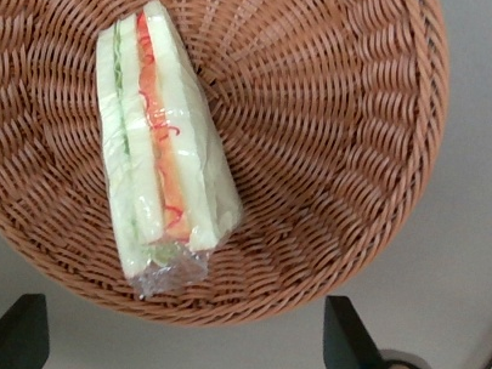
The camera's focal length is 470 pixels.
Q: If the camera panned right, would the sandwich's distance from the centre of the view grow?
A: Yes.
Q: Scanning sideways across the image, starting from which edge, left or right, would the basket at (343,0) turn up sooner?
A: Right.
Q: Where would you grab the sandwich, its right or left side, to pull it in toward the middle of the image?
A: Right.
